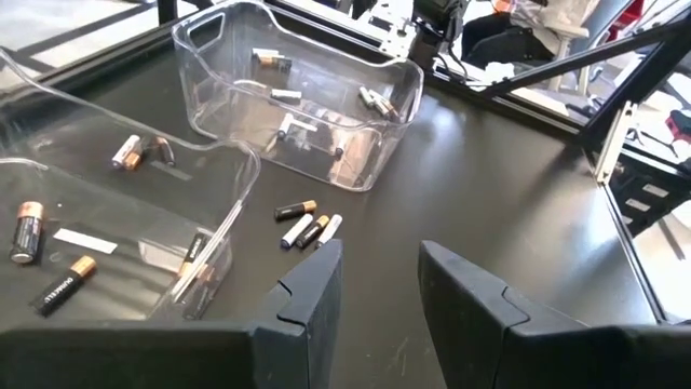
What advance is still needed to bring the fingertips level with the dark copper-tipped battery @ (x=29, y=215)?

about 145 mm

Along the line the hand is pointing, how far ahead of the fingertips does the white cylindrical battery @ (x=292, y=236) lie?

about 204 mm

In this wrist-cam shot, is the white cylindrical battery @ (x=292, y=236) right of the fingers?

no

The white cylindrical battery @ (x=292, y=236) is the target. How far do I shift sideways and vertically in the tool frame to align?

65 mm to the left, 93 mm down

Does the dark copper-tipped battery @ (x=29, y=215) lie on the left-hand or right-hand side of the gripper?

left

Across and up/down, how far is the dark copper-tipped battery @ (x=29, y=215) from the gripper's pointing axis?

254 mm to the left, 47 mm down

